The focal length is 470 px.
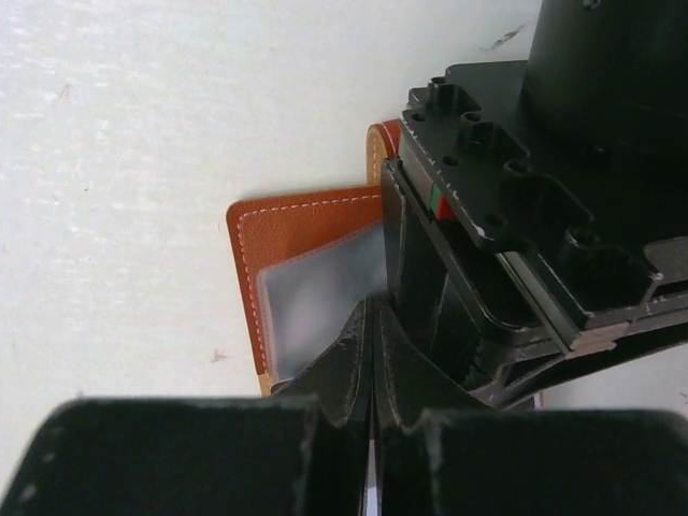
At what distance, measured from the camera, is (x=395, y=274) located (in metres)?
0.135

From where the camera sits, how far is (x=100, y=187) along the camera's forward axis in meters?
0.133

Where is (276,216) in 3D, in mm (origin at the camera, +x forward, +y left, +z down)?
(139, 19, -12)

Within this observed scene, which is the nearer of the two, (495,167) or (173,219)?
(495,167)

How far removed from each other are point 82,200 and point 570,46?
12.7 cm

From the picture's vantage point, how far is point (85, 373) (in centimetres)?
15.1

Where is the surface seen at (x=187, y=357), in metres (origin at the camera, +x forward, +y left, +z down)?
(0.154, 0.050, 0.032)

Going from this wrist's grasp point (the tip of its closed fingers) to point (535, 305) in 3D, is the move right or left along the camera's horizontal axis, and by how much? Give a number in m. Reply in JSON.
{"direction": "right", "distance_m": 0.023}

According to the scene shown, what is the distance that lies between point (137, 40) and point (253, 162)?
42mm

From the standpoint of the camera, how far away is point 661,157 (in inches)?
2.95

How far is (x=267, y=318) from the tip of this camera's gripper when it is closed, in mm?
34

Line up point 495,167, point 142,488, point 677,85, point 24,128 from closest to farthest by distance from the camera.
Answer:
1. point 142,488
2. point 677,85
3. point 495,167
4. point 24,128

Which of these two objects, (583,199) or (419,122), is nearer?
(583,199)

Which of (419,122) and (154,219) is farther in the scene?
(154,219)

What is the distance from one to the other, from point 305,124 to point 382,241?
4.3 cm

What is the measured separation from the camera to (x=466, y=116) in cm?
9.6

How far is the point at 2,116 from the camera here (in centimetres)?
12.4

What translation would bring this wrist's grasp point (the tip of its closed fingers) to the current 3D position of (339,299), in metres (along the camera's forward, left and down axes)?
(0.004, 0.011, -0.003)

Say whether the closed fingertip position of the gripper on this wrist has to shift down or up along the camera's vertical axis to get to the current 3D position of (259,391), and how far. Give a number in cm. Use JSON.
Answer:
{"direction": "down", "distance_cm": 2.9}

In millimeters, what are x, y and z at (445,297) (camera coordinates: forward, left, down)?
(99, -22, 9)

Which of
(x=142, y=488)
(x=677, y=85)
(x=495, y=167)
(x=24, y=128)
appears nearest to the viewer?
(x=142, y=488)

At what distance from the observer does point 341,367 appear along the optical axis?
92 millimetres

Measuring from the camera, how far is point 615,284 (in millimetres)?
67

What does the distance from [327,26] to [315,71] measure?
0.012 m

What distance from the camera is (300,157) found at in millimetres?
137

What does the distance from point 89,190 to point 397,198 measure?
0.279 ft
